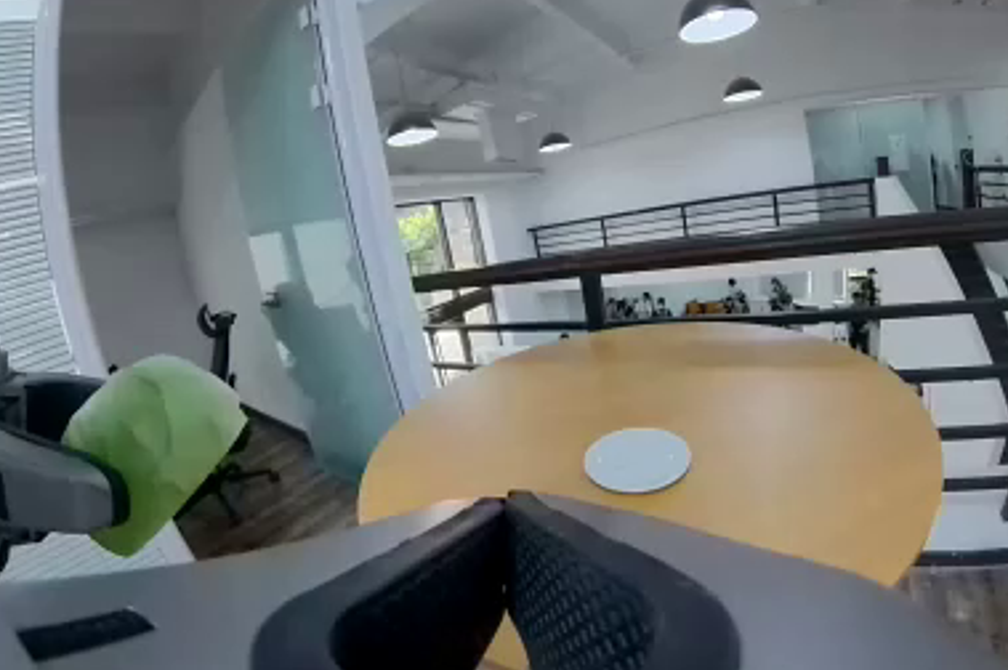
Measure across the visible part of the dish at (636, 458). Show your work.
True size ≈ 15.6 cm
Opposite edges: (583, 461), (690, 461)
Apparent size = 690 - 583 = 107 px
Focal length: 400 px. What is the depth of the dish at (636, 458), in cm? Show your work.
Depth = focal length × true size / apparent size = 400 × 15.6 / 107 = 58.3 cm
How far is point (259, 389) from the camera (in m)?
2.85
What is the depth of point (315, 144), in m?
1.45
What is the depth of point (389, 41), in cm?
393.0
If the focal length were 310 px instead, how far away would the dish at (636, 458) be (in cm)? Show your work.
Depth = focal length × true size / apparent size = 310 × 15.6 / 107 = 45.2 cm
